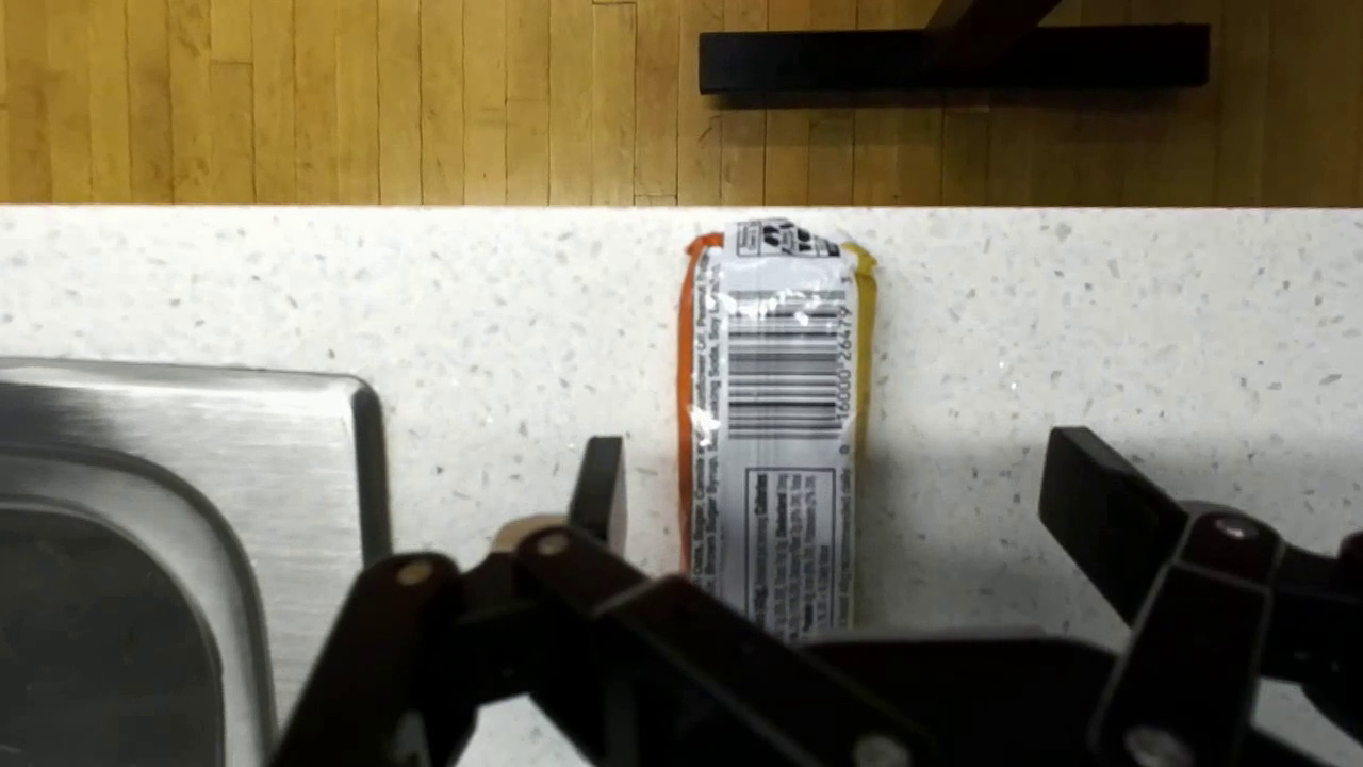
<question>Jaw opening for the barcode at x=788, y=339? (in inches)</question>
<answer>For the barcode at x=788, y=339, the width is 1.0 inches.</answer>
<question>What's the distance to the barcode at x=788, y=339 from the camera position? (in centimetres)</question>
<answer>The barcode at x=788, y=339 has a depth from the camera of 16.5 centimetres.</answer>
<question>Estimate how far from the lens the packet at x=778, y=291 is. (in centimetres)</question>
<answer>In camera coordinates, the packet at x=778, y=291 has a depth of 16.6 centimetres.</answer>
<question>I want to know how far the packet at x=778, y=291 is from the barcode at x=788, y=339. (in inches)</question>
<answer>Measured point to point, the packet at x=778, y=291 and the barcode at x=788, y=339 are 0.4 inches apart.</answer>
